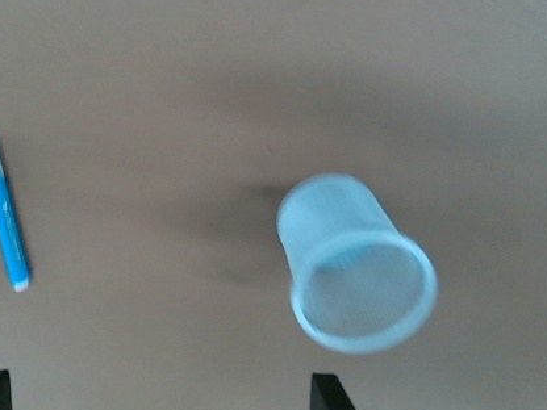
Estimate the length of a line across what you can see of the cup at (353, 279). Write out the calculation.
Real size ≈ 13.2 cm
Edges: (284, 200), (405, 338)
Size in pixels = √((405 - 284)² + (338 - 200)²) = 184 px
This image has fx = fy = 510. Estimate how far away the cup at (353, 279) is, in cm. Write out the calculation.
Depth = focal length · real size / size in pixels = 510 · 13.2 / 184 = 36.6 cm
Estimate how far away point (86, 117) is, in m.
0.371
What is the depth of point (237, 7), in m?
0.339
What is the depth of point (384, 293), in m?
0.366
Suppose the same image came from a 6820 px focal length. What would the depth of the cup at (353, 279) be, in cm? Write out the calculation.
Depth = focal length · real size / size in pixels = 6820 · 13.2 / 184 = 489.3 cm
